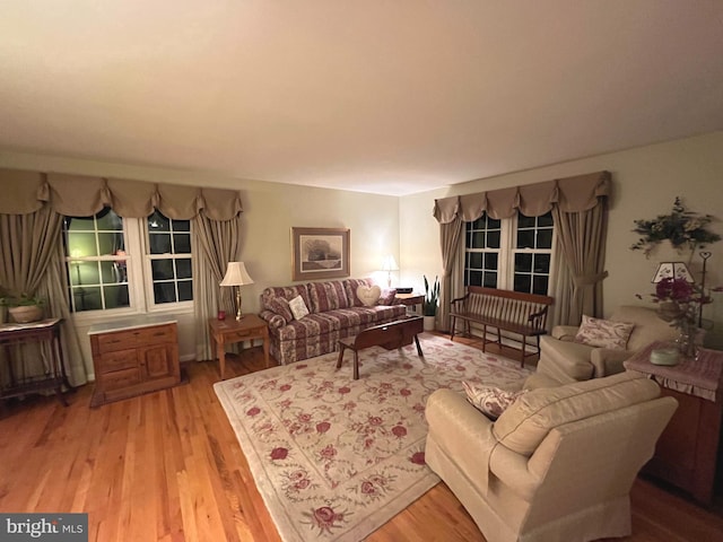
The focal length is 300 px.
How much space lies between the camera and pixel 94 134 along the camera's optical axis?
99.7 inches

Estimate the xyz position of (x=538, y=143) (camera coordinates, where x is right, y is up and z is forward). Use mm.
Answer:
(1735, 1247, 2898)

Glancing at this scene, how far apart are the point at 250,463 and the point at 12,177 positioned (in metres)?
3.60

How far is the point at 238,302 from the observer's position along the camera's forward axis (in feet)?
13.0

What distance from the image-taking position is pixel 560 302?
3.78 meters

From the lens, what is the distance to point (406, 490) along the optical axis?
1891 millimetres

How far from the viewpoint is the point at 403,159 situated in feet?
11.1

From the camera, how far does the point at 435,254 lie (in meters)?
5.43

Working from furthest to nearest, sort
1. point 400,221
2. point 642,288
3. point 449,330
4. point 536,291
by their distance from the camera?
point 400,221 → point 449,330 → point 536,291 → point 642,288

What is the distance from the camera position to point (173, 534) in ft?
5.27

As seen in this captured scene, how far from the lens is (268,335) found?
151 inches

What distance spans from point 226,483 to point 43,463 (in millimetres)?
1434

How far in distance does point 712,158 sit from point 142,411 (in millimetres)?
5822

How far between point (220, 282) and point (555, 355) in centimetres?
403

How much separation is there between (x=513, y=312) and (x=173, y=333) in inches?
173

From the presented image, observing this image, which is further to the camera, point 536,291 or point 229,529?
point 536,291

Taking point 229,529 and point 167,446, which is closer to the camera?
point 229,529

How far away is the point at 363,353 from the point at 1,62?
13.1 ft

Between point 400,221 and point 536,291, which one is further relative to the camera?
point 400,221

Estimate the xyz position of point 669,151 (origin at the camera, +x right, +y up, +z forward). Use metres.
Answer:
(3.07, 1.19, 2.95)

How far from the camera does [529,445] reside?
132cm

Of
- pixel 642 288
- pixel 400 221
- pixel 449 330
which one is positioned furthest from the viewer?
pixel 400 221

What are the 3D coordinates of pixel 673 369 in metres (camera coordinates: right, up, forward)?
(1.97, -0.62, 1.86)
